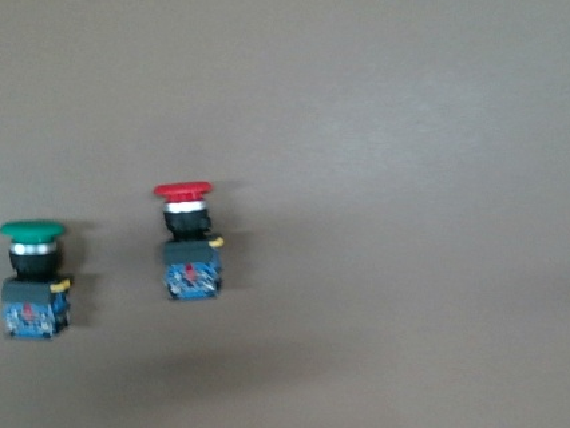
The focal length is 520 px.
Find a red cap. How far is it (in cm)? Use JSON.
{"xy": [181, 191], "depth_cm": 34.3}
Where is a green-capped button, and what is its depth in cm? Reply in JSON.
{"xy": [26, 232], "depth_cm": 34.3}
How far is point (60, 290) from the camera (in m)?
0.361
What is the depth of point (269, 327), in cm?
38.8
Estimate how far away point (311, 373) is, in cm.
39.6
